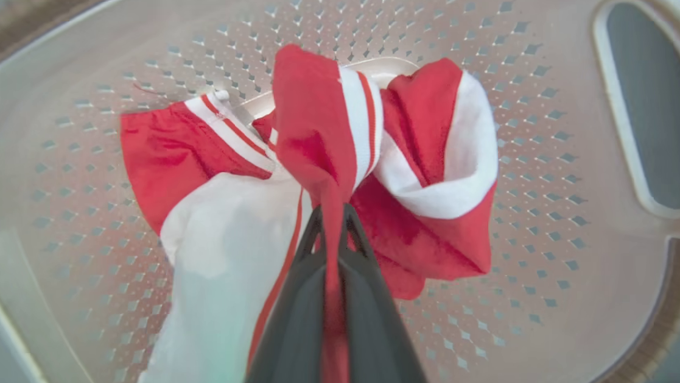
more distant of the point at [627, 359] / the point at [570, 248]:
The point at [570, 248].
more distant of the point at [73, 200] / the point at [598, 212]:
The point at [73, 200].
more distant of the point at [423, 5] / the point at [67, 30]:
The point at [423, 5].
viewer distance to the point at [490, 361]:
16.5 cm.
